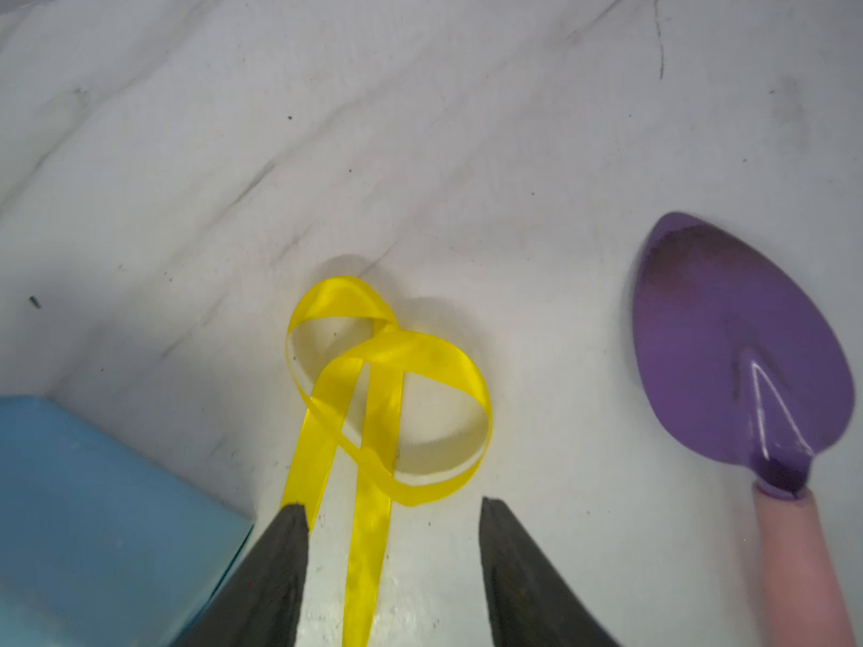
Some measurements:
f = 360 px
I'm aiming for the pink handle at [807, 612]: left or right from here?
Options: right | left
right
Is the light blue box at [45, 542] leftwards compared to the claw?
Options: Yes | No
Yes
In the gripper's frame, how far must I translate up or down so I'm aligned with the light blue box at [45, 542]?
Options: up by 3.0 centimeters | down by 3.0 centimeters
down by 3.0 centimeters
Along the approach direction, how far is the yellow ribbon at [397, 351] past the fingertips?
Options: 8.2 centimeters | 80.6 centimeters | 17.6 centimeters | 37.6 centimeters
8.2 centimeters
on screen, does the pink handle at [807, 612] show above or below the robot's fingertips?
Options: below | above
below
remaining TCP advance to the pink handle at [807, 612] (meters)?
0.018 meters
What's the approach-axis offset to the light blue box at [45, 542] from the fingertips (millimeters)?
14 millimeters
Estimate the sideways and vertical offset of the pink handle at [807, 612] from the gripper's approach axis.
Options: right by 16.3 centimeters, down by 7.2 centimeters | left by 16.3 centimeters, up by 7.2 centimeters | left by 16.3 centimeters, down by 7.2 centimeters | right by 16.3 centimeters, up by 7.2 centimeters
right by 16.3 centimeters, down by 7.2 centimeters
